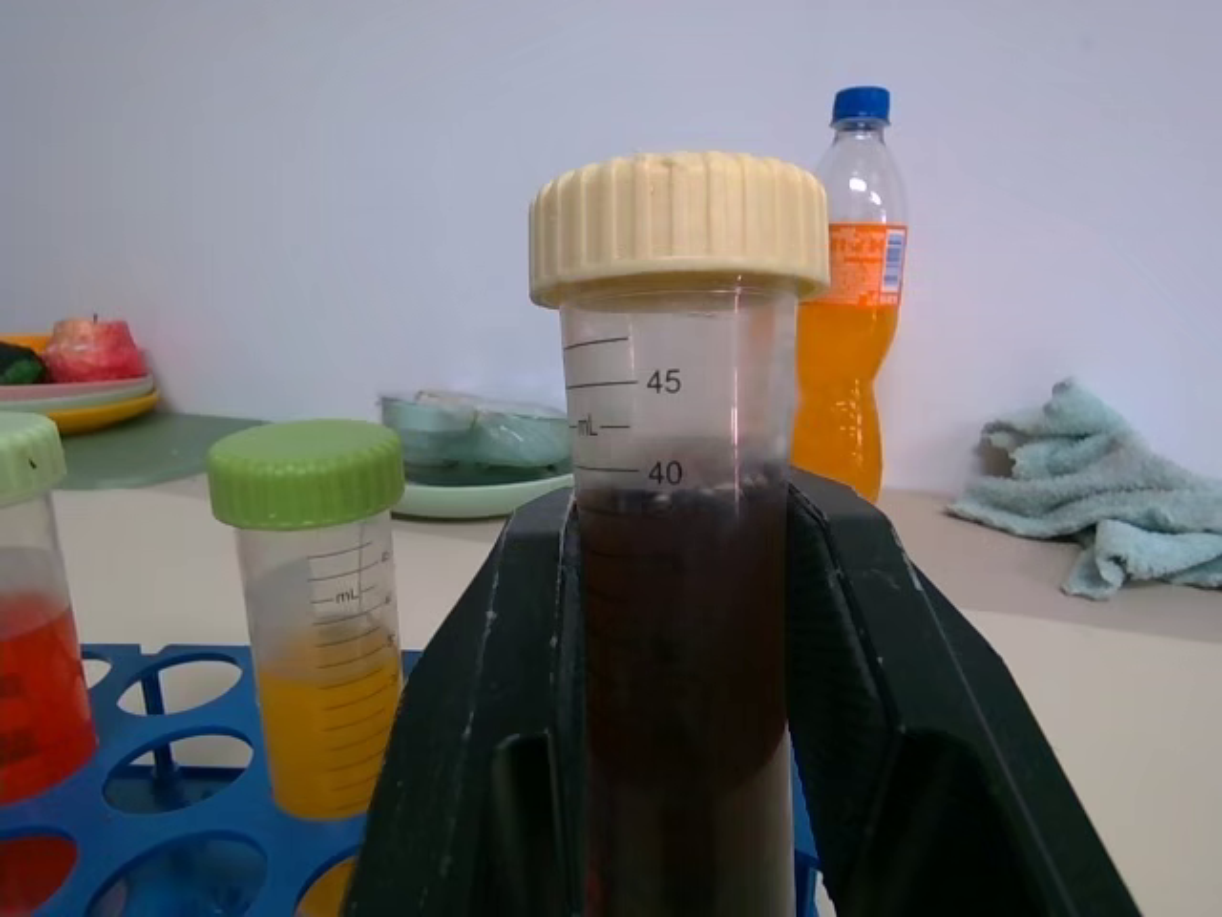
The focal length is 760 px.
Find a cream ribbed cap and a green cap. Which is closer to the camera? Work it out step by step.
Cream ribbed cap: at (680, 230), depth ≈ 7.3 cm
Green cap: at (306, 474), depth ≈ 12.9 cm
Depths: 7.3 < 12.9
Answer: cream ribbed cap
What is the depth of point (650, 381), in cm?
7.8
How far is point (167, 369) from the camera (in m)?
0.702
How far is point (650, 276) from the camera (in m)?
0.075
